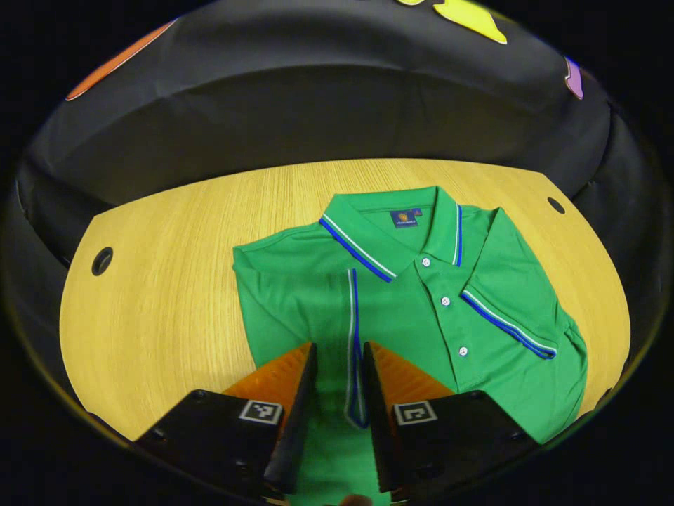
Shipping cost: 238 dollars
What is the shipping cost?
238 dollars
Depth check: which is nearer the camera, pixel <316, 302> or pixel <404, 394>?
It looks like pixel <404, 394> is nearer.
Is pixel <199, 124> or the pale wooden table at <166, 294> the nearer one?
The nearer one is the pale wooden table at <166, 294>.
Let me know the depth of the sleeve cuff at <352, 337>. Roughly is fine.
About 17 centimeters from the camera.
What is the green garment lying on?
Table
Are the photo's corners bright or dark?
Dark
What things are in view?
Shirt, table, gripper, black covering
